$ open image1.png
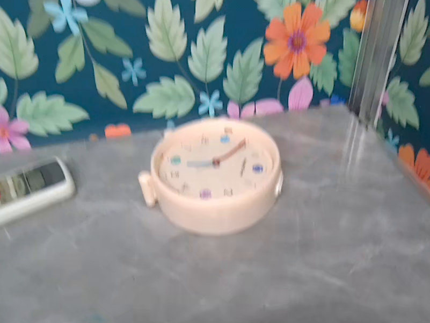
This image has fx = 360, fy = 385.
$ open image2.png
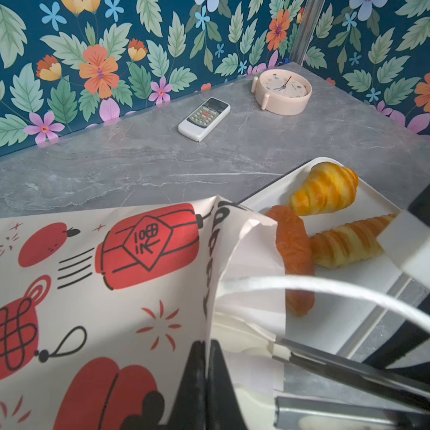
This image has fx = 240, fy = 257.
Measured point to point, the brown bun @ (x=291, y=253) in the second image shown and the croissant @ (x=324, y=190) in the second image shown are 5.0 inches apart.
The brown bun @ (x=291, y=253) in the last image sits 11.5 inches from the camera.
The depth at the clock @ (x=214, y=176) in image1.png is 13.2 inches.
